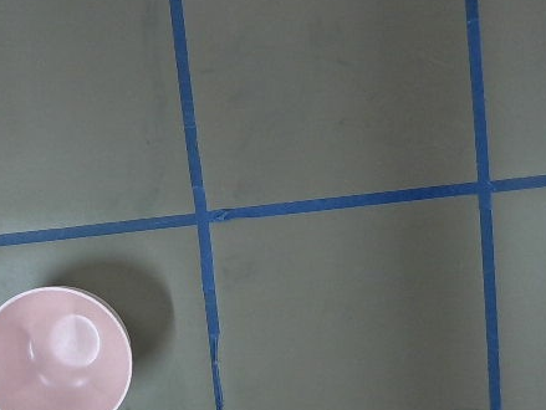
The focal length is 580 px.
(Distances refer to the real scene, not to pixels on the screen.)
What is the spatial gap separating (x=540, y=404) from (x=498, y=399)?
3.8cm

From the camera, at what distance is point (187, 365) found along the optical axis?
1.617 ft

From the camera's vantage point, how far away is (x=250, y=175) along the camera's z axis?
0.481 m

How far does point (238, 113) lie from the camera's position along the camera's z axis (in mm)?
476

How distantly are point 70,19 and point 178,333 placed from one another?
0.904 feet

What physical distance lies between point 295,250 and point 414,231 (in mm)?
101

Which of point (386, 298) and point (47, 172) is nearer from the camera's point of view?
point (47, 172)

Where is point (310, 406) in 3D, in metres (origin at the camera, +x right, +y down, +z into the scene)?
(0.032, 0.177, 0.504)

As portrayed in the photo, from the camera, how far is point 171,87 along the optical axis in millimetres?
470

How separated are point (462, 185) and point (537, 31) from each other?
13.6 cm

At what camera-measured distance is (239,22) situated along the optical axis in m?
0.470

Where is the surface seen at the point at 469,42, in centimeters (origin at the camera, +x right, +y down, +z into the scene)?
(15.8, -13.1, 48.5)

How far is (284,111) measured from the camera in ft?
1.570

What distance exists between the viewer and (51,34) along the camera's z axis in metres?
0.459

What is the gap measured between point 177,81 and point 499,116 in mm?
265

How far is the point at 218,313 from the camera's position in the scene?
490 mm

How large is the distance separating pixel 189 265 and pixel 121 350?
0.090 m

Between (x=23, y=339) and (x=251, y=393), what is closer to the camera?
(x=23, y=339)

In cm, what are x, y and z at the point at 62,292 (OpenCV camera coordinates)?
(-17.2, 7.2, 46.0)

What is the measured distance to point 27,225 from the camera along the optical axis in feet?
1.548
